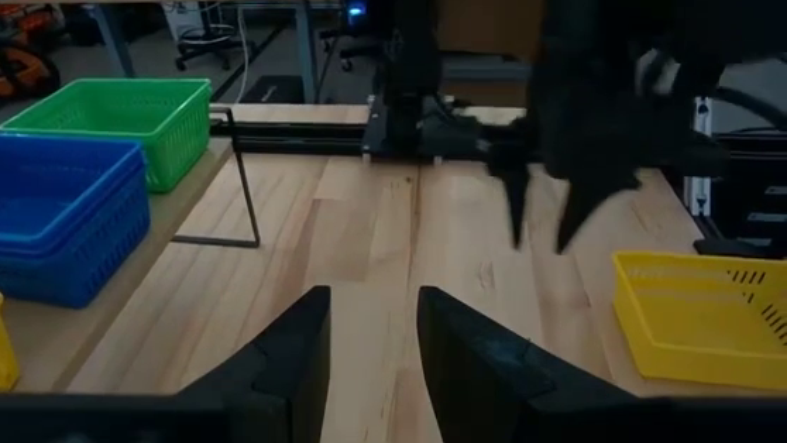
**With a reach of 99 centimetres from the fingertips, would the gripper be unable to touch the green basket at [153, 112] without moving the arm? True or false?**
False

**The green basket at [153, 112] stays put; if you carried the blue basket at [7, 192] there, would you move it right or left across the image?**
right

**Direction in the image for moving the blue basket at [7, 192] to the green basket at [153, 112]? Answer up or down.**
up

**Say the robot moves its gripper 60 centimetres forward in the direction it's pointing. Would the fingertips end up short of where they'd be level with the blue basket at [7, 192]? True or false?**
False

